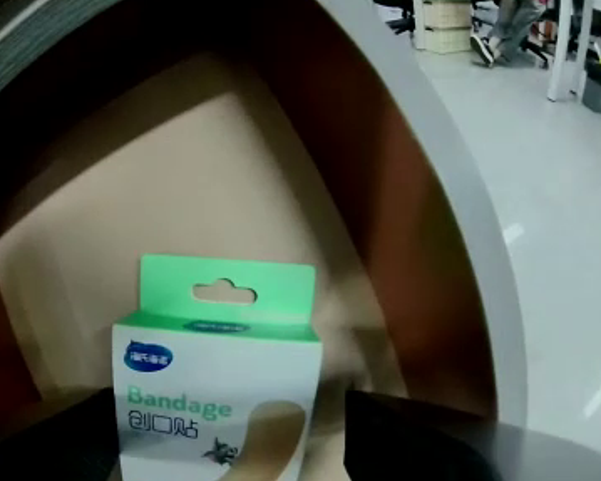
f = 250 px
What's the z-distance of pixel (39, 191) from the camera? Measure in inches.

I'd estimate 3.0 inches.

How far from the camera would you say pixel (218, 87) is? Measure in inches.

Roughly 3.9 inches from the viewpoint.

How far away does pixel (54, 208) sit from the point where this was shot? Measure in inches.

About 3.1 inches.

